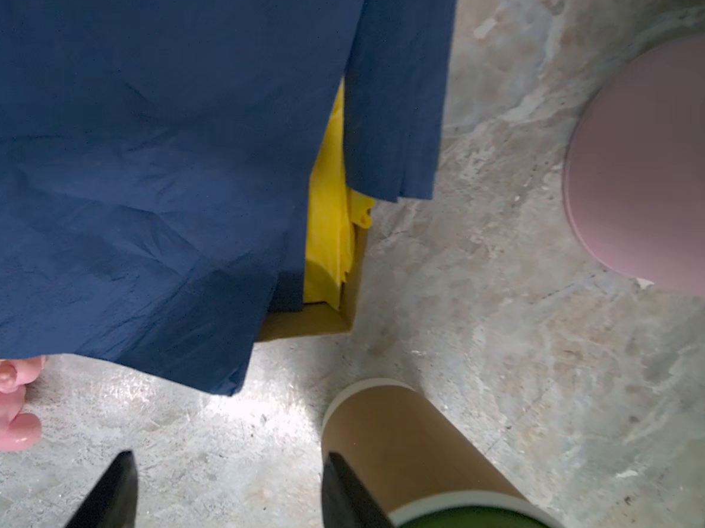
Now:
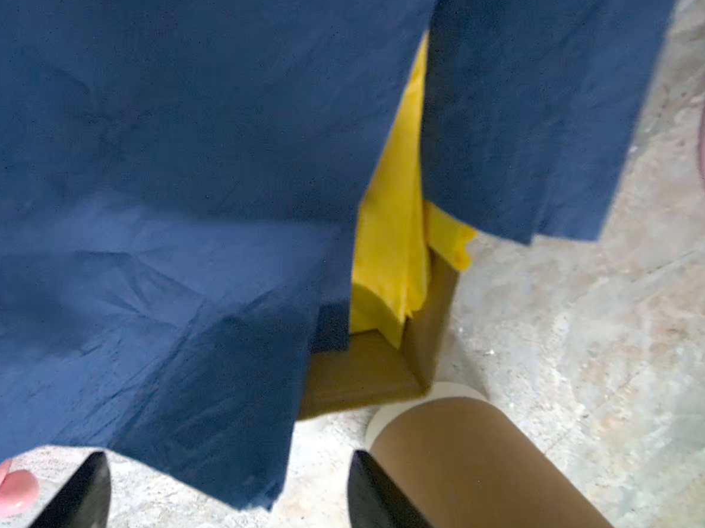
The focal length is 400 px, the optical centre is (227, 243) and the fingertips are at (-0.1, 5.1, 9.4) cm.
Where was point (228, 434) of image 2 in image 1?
[207, 345]
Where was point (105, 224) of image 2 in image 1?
[142, 189]
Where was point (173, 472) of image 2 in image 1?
[164, 374]
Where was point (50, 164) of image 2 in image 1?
[115, 140]
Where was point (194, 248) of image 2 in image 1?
[198, 214]
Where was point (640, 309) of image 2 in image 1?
[541, 329]
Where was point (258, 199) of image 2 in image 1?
[241, 182]
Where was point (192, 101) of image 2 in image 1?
[207, 113]
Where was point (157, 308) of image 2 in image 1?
[167, 256]
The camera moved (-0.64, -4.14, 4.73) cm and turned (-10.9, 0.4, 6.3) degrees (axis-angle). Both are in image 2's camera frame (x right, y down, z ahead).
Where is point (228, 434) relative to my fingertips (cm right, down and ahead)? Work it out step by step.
Match in image 1: (207, 345)
Lens distortion: small
Corrected for the turn = (207, 345) rotated by (10.9, -0.4, -6.3) degrees = (212, 269)
Disparity in y = 269 - 434 = -165 px
Pixels from centre = 269 - 243 = 26 px
Depth = (focal length · move down - pixels from centre · move ahead) / disparity = (400 · (-4.14) - 26 · 4.73) / (-165) = (-1656 - 122.98) / (-165) = -1778.98 / (-165) = 10.8 cm
Right of the camera ≈ 0.0 cm
Down from the camera ≈ 4.8 cm
Offset = (right, down, depth) - fingertips = (0.0, 4.8, 10.8) - (-0.1, 5.1, 9.4) = (0.1, -0.3, 1.4) cm
Would closing now pinch that exact spot? maybe
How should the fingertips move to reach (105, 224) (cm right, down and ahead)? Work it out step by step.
Match in image 1: (142, 189)
Lens distortion: small
Corrected for the turn = (142, 189) rotated by (10.9, -0.4, -6.3) degrees = (125, 119)
Disparity in y = 119 - 224 = -105 px
Pixels from centre = 119 - 243 = -124 px
Depth = (focal length · move down - pixels from centre · move ahead) / disparity = (400 · (-4.14) - (-124) · 4.73) / (-105) = (-1656 - (-586.52)) / (-105) = -1069.48 / (-105) = 10.2 cm
Right of the camera = (x - centre x) · depth / focal length = (105 - 227) · 10.2 / 400 = -3.1 cm
Down from the camera = (y - centre y) · depth / focal length = (224 - 243) · 10.2 / 400 = -0.5 cm
Offset = (right, down, depth) - fingertips = (-3.1, -0.5, 10.2) - (-0.1, 5.1, 9.4) = (-3.0, -5.6, 0.8) cm
Would closing now pinch that exact spot? no
